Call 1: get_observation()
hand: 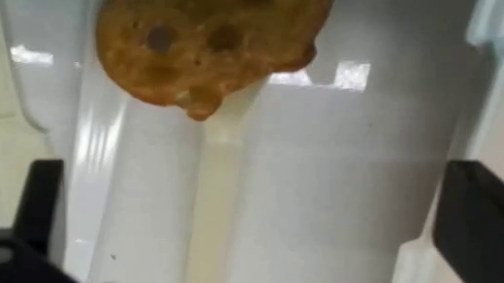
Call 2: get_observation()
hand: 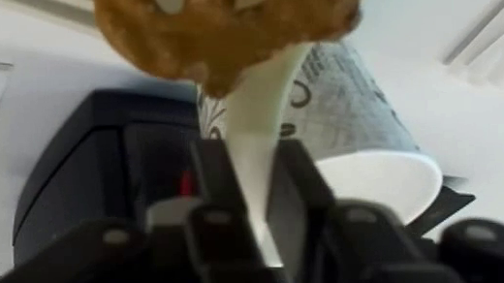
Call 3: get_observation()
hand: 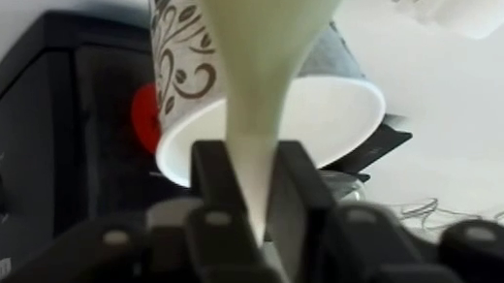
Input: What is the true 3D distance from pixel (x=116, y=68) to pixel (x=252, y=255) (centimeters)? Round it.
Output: ~24 cm.
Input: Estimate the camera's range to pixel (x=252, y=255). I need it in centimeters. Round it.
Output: ~11 cm.
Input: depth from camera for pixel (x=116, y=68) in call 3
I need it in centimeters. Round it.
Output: ~34 cm.
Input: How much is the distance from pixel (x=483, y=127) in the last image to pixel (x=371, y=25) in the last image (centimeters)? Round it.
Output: ~23 cm.
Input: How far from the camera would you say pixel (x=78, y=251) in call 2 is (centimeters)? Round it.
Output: ~11 cm.
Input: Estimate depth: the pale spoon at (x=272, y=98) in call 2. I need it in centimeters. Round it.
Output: ~16 cm.
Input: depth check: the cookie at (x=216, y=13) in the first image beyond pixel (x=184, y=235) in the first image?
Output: No.
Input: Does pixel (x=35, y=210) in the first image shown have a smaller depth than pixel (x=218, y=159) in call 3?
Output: Yes.
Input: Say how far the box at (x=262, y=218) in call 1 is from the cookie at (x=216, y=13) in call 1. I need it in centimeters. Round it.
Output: ~7 cm.
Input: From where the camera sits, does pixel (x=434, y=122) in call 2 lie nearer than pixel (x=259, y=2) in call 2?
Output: No.
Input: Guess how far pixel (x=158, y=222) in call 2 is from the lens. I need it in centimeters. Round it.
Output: ~14 cm.
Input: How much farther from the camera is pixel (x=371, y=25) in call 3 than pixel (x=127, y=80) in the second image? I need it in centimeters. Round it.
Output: 9 cm.
